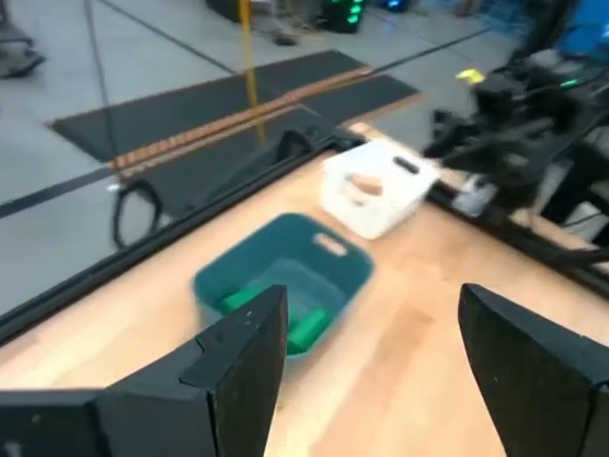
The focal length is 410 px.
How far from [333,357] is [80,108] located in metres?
2.275

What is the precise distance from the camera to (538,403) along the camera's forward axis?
70 mm

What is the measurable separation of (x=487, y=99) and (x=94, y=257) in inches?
57.64

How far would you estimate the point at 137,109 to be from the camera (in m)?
2.337

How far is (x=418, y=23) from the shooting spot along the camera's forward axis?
5.192m

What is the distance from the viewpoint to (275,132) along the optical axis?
245.5 centimetres

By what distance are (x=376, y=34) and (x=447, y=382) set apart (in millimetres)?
4685

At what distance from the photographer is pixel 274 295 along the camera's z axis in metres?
0.096

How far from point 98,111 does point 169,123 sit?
14.21 inches

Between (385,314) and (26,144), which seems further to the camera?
(26,144)

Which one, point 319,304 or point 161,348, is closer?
point 161,348

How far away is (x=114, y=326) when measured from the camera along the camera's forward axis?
463 millimetres

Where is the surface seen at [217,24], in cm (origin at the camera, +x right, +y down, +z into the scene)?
(-73.1, -173.6, 358.2)

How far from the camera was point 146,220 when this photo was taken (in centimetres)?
167.9

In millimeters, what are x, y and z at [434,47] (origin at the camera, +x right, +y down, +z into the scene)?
(1508, -2091, 4637)

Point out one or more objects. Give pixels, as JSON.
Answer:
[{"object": "tan block", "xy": [367, 187]}]

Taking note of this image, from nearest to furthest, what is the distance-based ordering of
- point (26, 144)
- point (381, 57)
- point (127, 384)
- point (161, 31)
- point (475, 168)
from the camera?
point (127, 384)
point (475, 168)
point (26, 144)
point (161, 31)
point (381, 57)

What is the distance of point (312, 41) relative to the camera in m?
3.844
